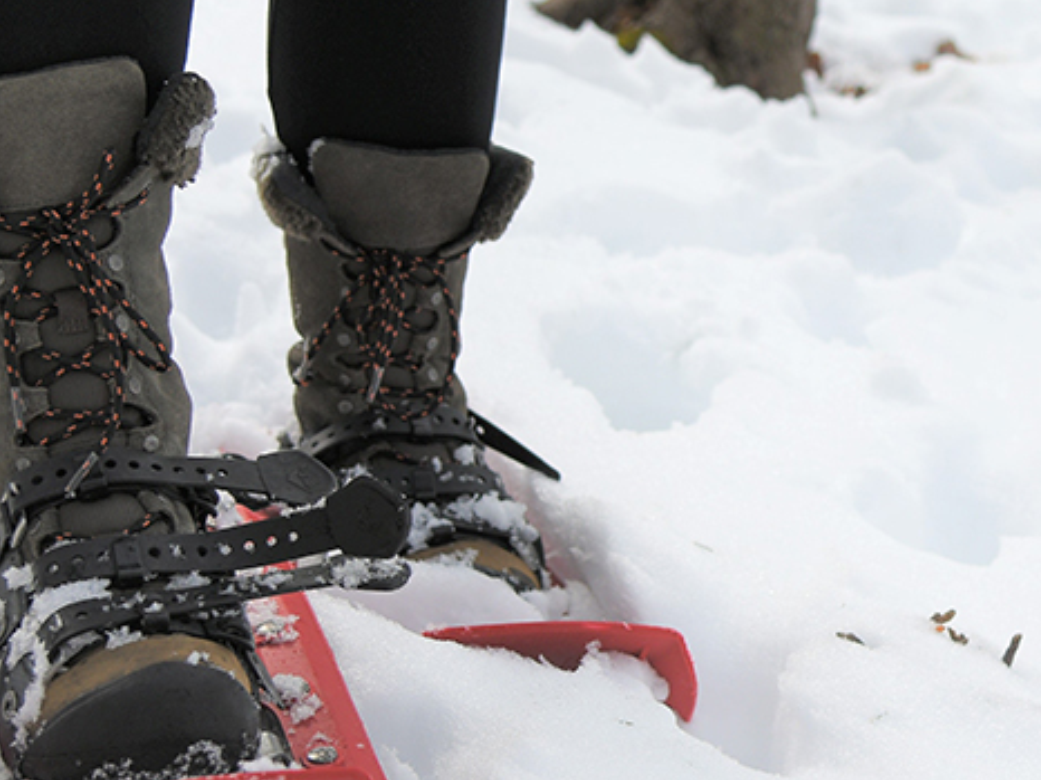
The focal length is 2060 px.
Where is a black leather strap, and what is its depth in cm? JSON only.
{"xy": [170, 477], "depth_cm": 94.0}
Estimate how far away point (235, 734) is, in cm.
88.2
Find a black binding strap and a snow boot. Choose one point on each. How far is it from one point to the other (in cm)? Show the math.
Black binding strap: at (197, 602), depth ~ 90.7 cm
Snow boot: at (72, 401), depth ~ 96.0 cm
Gap across the image ~ 11.3 cm
Depth gap = 96.0 - 90.7 = 5.3 cm
Straight-line distance = sqrt(gap across the image**2 + depth gap**2) = sqrt(11.3**2 + 5.3**2) = 12.5 cm
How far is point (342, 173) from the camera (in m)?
1.145
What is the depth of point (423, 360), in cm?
117.8
